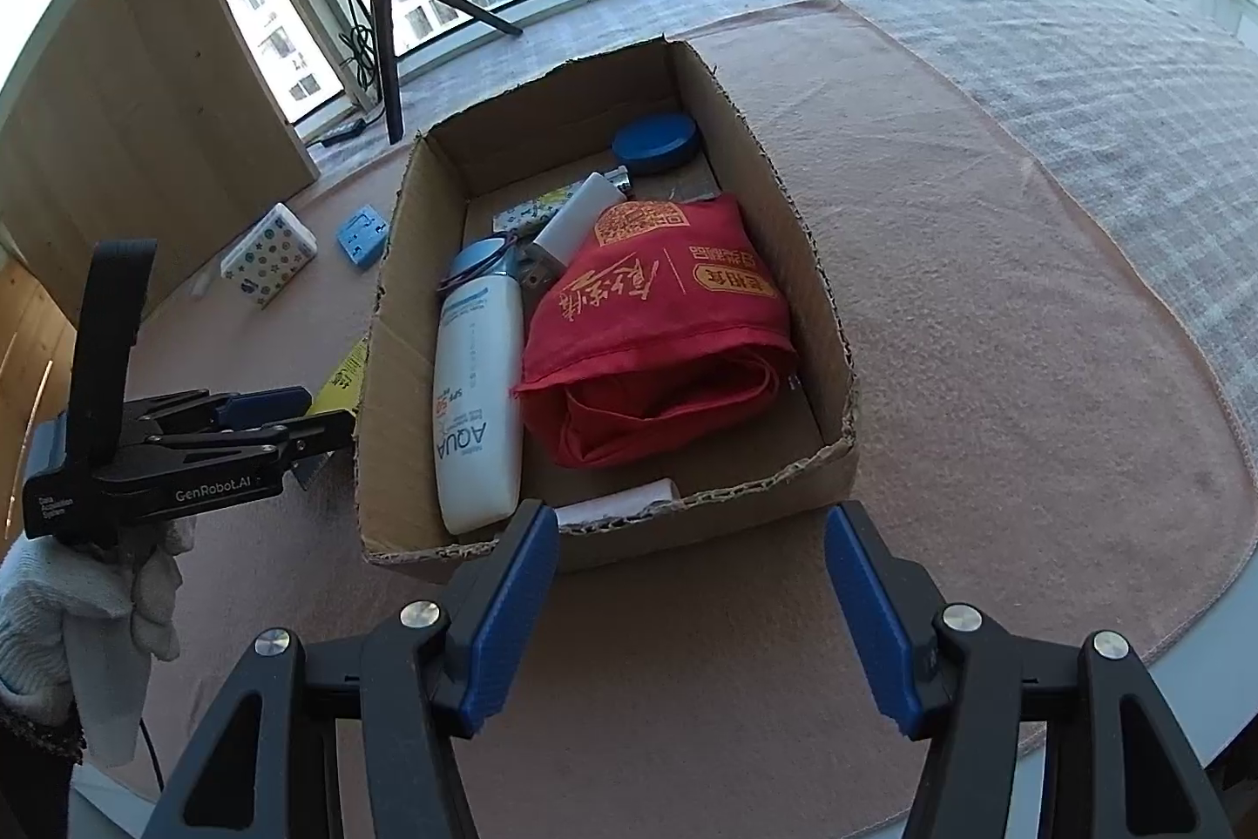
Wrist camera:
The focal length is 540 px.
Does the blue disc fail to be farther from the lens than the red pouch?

no

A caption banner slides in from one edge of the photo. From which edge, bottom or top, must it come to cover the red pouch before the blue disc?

bottom

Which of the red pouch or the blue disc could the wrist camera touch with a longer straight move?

the blue disc

